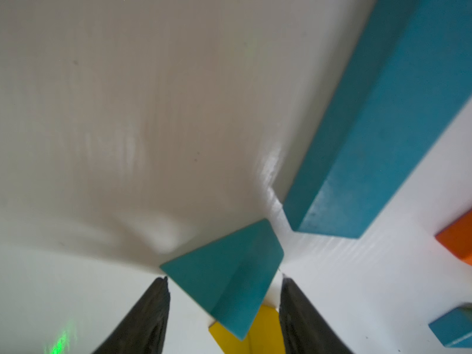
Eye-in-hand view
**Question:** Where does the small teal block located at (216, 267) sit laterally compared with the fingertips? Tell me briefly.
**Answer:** Looks like 4 millimeters to the left.

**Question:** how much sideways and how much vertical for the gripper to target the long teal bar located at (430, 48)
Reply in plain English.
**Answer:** 47 millimeters to the right and 92 millimeters up to line up with the long teal bar located at (430, 48).

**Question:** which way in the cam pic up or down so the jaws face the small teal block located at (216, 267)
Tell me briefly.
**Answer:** Up.

